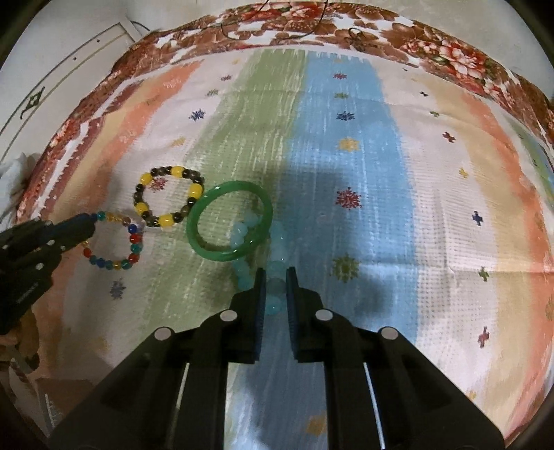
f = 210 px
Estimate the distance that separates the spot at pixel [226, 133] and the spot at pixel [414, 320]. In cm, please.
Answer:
around 25.3 cm
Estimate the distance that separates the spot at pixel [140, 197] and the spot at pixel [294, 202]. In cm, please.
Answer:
around 16.2 cm
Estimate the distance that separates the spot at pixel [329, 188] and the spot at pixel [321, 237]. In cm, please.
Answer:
around 4.5 cm
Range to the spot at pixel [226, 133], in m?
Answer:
around 0.220 m
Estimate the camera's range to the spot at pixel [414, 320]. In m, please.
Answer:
around 0.118 m
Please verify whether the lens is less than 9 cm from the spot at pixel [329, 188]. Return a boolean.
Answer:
false
